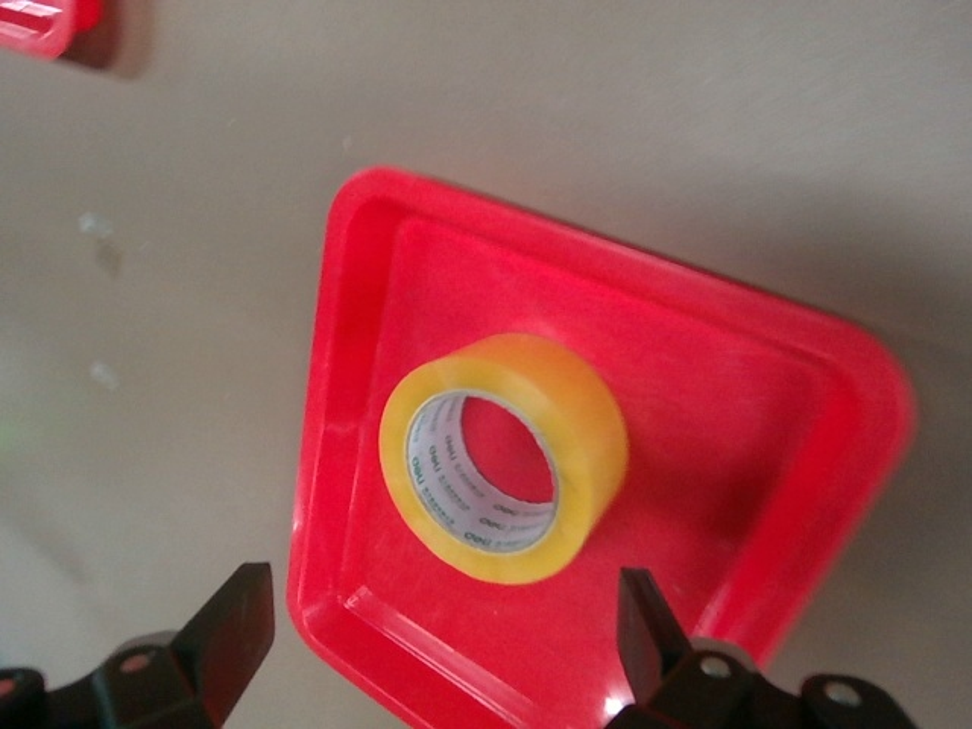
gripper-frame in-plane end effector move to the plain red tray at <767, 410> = right 129 mm; up 31 mm
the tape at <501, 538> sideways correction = right 18 mm
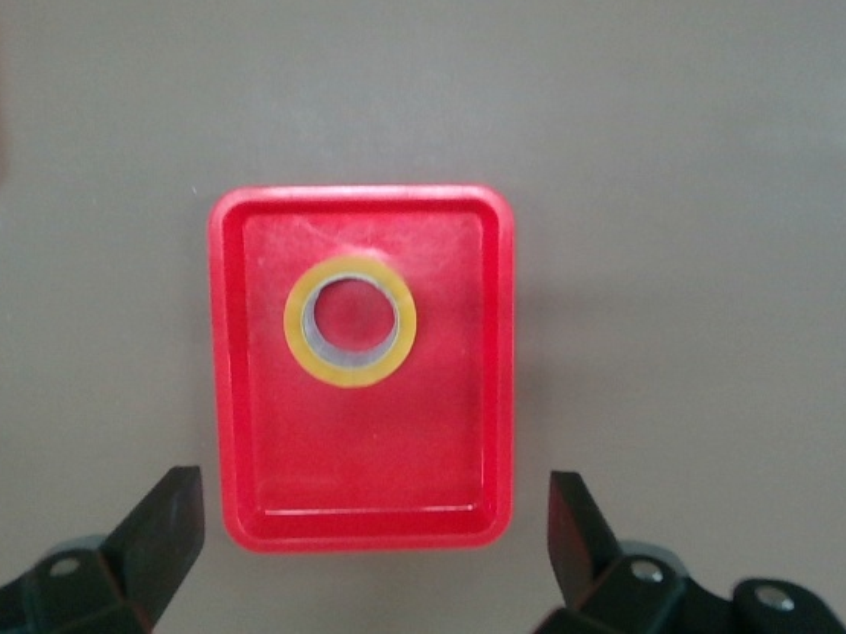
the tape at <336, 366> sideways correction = left 57 mm
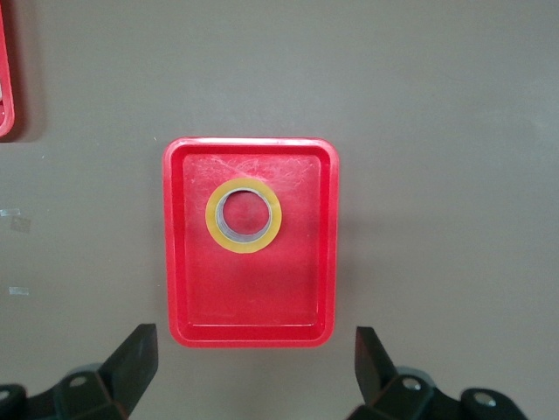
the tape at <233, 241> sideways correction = left 57 mm
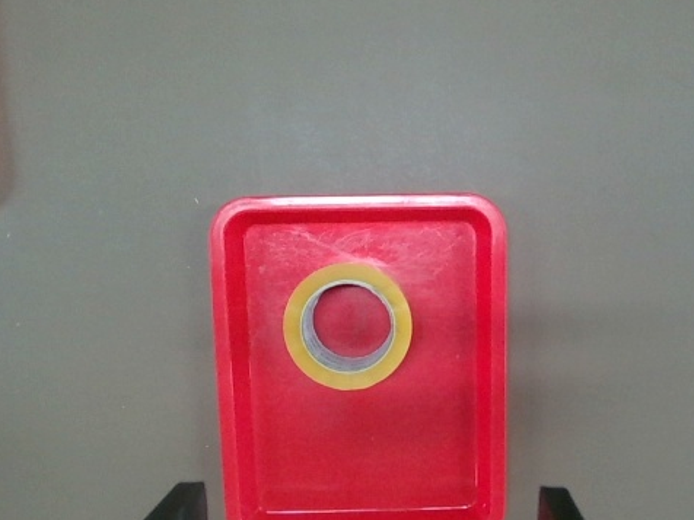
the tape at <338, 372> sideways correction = left 52 mm
